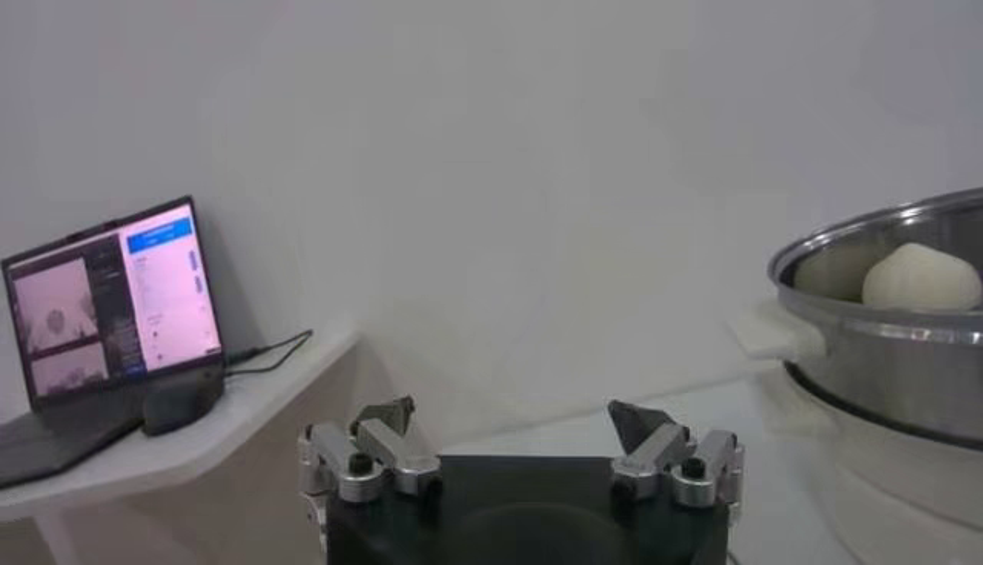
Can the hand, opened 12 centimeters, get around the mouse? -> Yes
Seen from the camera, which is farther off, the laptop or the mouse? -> The laptop
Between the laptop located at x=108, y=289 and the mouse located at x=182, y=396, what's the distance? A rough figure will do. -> 37 centimeters
